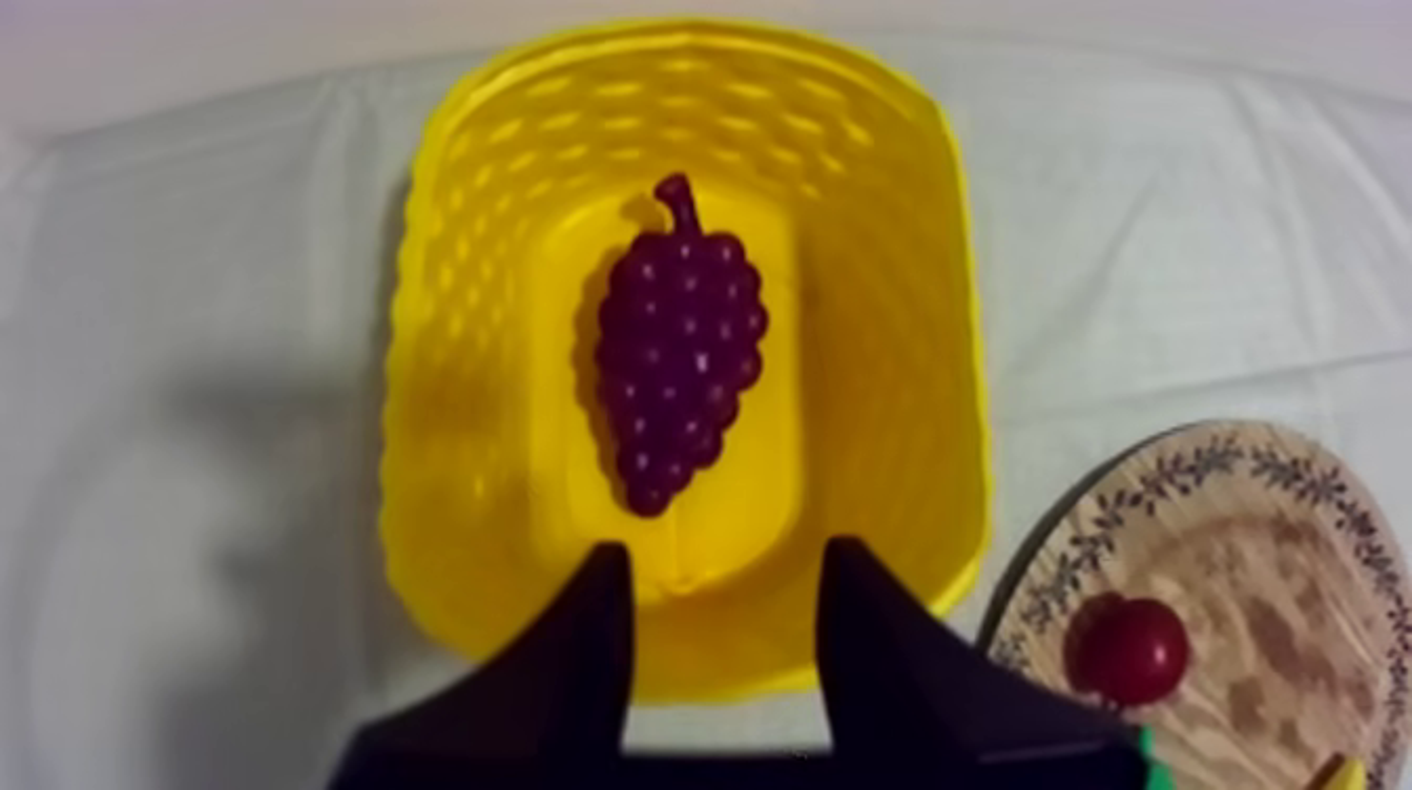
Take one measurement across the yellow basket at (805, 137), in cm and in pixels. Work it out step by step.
Physical span ≈ 19.1 cm
Edges: (387, 361), (980, 361)
Span in the image = 980 − 387 = 593 px
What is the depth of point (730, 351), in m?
0.320
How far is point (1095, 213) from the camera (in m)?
0.395
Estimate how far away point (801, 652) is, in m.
0.246
